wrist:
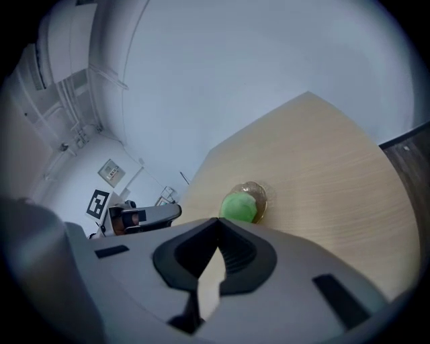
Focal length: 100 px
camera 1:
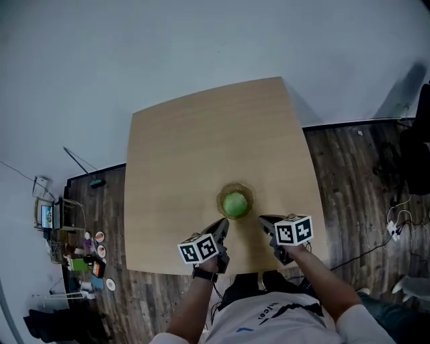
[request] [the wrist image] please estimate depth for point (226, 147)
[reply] 75.0 centimetres
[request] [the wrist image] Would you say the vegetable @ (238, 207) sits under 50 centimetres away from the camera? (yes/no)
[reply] Yes
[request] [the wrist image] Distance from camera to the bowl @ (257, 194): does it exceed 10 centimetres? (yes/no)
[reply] Yes
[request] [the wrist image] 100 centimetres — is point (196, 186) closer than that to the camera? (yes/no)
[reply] Yes
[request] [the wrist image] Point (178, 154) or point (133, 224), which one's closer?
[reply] Point (133, 224)
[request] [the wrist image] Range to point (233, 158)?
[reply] 55.4 centimetres
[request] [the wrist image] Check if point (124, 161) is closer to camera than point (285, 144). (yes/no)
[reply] No
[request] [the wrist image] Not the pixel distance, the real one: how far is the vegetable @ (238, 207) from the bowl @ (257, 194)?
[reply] 7.4 centimetres
